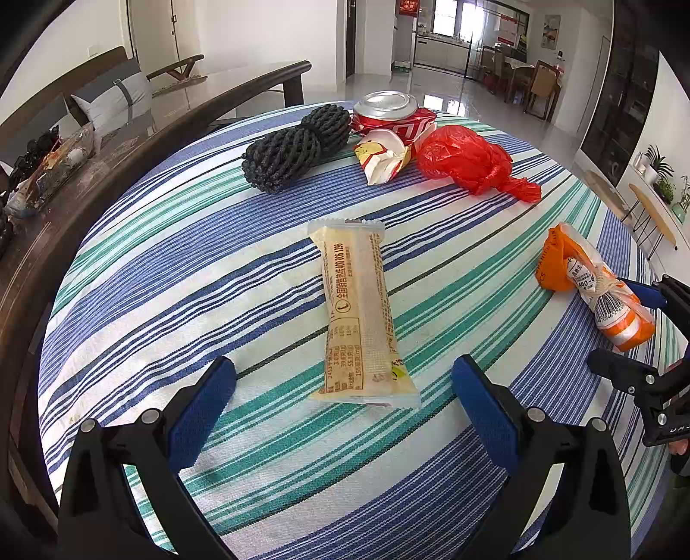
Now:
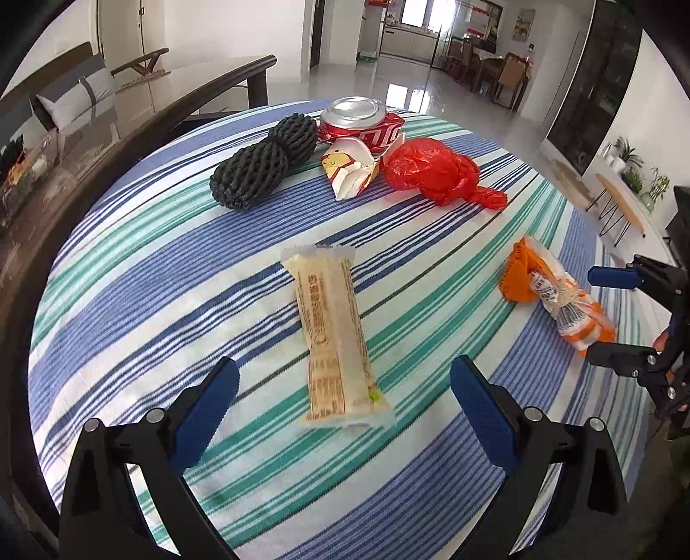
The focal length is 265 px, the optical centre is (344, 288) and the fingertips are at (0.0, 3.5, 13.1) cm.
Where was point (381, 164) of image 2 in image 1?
[413, 150]
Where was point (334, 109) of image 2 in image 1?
[366, 102]
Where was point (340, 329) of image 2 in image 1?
[364, 299]
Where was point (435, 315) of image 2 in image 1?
[468, 298]
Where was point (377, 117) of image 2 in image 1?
[409, 109]
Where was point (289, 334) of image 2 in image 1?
[311, 308]
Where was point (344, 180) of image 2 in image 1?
[376, 166]
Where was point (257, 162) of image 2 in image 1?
[289, 144]
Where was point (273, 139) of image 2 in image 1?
[306, 126]
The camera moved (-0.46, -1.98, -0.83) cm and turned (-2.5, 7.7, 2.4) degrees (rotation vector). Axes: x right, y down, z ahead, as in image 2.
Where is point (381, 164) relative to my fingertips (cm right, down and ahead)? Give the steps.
Same point in image 1: (413, 150)
Lens distortion: too large to triangulate
Depth ≈ 19.2 cm
Right of the camera ≈ 3.0 cm
Down from the camera ≈ -9.9 cm
From the fingertips = (right, down, depth) − fingertips = (3.0, -9.9, 19.2) − (0.0, 3.5, 13.1) = (3.0, -13.4, 6.1) cm
Would closing now pinch that exact spot? no
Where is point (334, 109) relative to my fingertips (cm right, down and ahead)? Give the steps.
Same point in image 1: (366, 102)
Lens distortion: too large to triangulate
Depth ≈ 21.6 cm
Right of the camera ≈ -1.0 cm
Down from the camera ≈ -17.6 cm
From the fingertips = (right, down, depth) − fingertips = (-1.0, -17.6, 21.6) − (0.0, 3.5, 13.1) = (-1.0, -21.1, 8.5) cm
Would closing now pinch that exact spot? no
